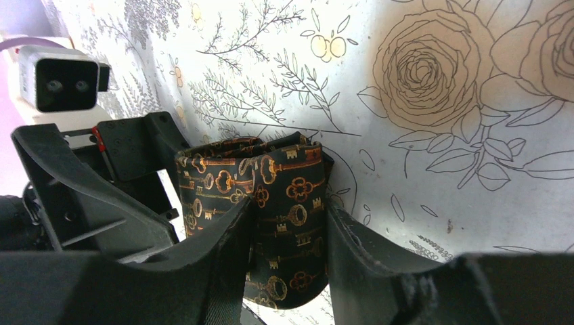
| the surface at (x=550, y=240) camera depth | 9 cm |
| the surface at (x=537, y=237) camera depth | 9 cm |
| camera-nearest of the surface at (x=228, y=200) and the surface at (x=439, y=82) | the surface at (x=439, y=82) |
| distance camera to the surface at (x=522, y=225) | 9 cm |
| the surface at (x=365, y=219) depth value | 14 cm |
